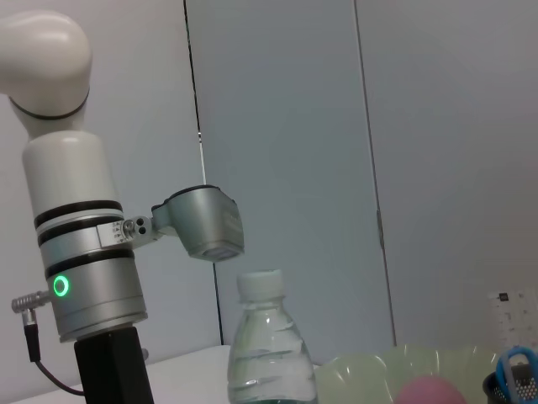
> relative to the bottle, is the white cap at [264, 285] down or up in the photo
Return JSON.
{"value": "up"}
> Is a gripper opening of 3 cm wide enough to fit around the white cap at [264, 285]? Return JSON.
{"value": true}
